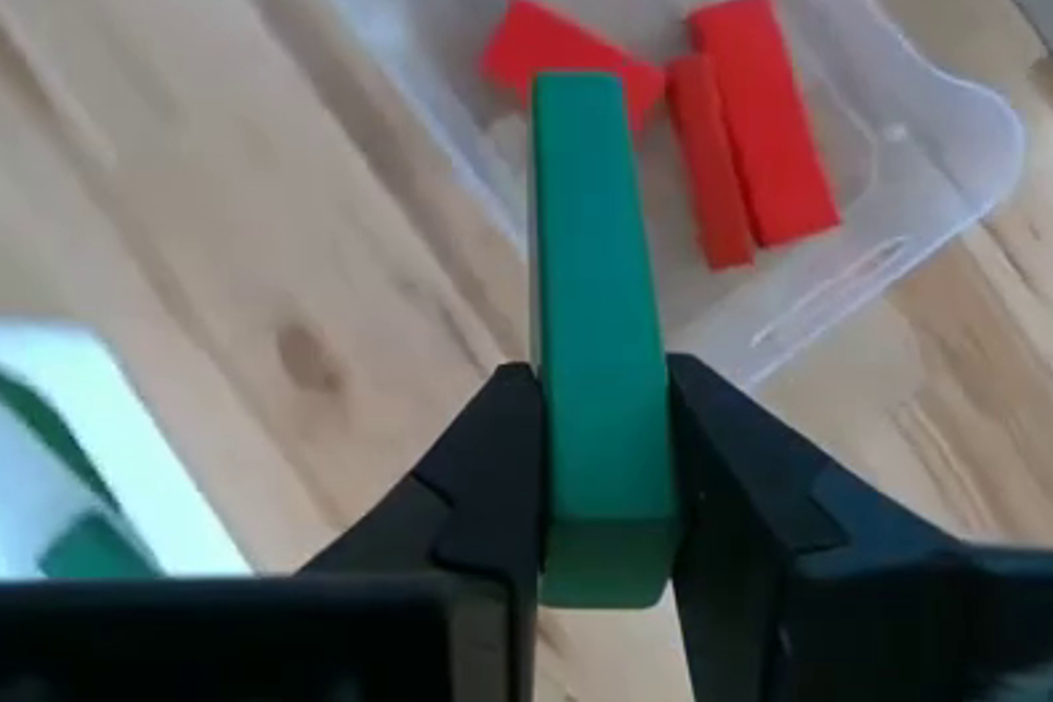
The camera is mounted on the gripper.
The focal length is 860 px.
<question>Determine the physical width of the long green bar-shaped block at (594, 301).</question>
<answer>I'd say 0.014m.</answer>
